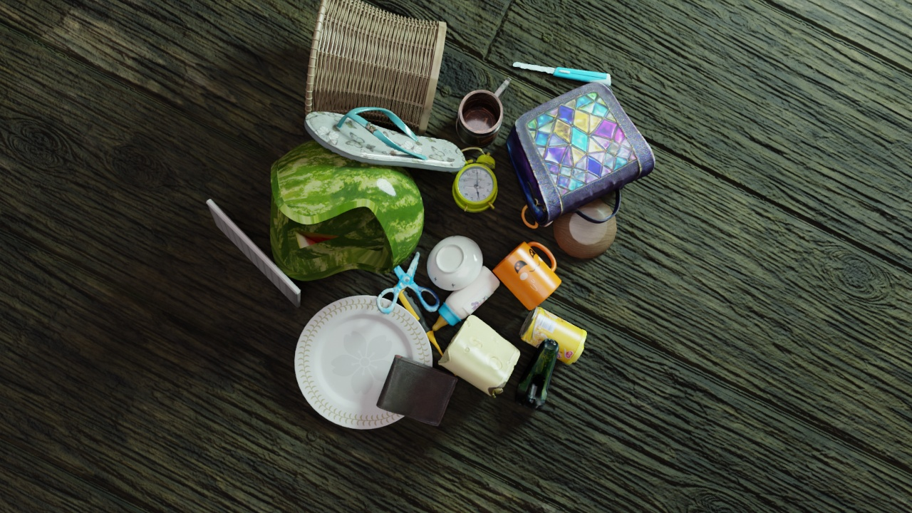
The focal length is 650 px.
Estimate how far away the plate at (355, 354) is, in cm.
116.4
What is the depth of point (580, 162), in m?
1.07
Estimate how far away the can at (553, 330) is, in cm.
115.6
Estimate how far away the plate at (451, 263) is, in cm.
115.5
